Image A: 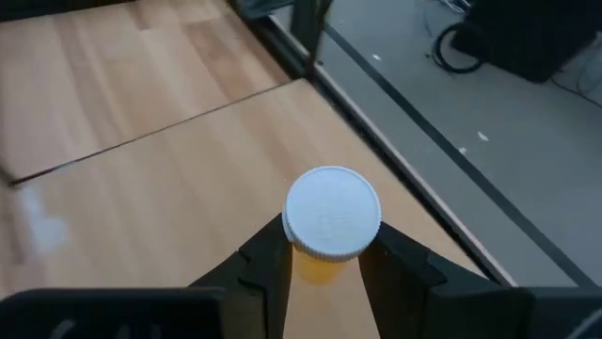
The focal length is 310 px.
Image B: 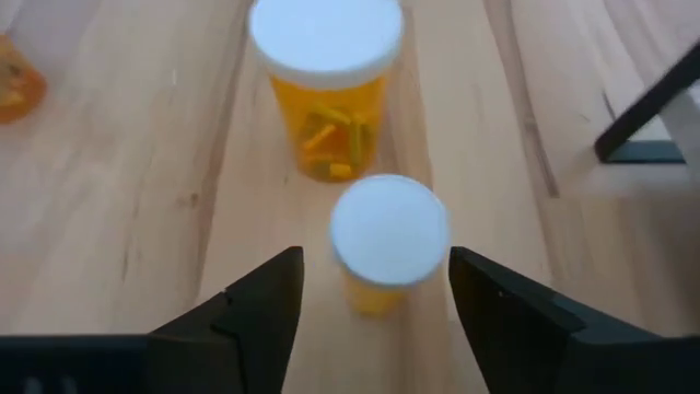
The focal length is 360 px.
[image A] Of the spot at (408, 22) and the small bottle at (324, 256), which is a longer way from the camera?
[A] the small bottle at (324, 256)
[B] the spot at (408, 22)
[B]
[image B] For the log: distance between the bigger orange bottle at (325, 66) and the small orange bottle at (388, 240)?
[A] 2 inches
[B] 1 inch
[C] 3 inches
[A]
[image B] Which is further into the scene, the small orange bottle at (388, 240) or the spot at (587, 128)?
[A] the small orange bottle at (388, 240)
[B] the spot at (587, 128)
[B]
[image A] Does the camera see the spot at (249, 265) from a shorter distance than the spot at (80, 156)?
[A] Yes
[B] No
[A]
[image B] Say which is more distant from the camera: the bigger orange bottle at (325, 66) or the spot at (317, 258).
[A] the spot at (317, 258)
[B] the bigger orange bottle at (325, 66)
[A]
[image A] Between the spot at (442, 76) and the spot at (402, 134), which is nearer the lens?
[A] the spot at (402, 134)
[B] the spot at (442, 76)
[A]
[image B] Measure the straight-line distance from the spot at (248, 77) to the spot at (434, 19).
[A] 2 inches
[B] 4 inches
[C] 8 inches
[B]
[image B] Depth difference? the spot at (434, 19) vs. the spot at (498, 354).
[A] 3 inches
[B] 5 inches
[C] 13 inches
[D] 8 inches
[B]
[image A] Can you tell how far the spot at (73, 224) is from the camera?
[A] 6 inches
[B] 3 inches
[A]
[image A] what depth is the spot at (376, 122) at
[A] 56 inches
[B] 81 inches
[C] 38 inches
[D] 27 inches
[A]
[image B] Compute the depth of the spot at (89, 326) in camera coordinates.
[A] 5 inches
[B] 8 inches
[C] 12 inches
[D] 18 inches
[A]
